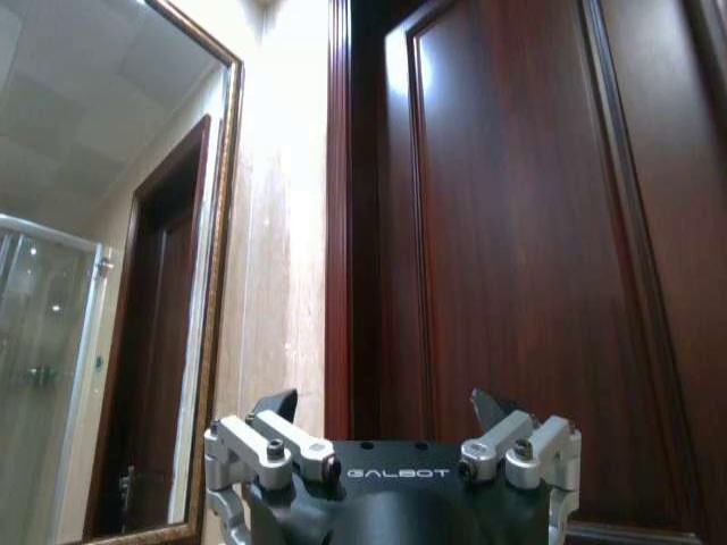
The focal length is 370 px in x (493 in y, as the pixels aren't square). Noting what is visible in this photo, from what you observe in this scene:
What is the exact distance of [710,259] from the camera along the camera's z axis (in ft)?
1.394

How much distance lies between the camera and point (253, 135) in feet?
3.075

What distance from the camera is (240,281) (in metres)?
0.876

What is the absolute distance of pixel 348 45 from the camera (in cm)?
81.9

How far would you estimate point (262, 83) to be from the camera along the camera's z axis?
0.969 meters

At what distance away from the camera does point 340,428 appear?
0.632 metres

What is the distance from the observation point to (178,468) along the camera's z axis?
0.712m

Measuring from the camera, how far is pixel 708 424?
40.4 cm
